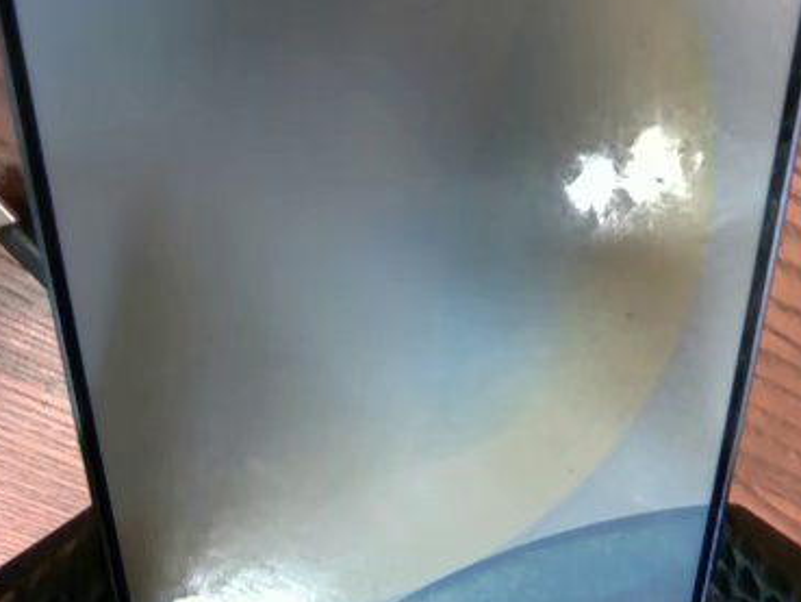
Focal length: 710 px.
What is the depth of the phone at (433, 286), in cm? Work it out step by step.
True size ≈ 6.8 cm
Edges: (51, 286), (767, 286)
Size in the image = 767 - 51 = 716 px
Distance = focal length · true size / size in the image = 710 · 6.8 / 716 = 6.7 cm
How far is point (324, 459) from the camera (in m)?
0.073
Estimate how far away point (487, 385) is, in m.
0.071
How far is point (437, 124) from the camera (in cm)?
6.2
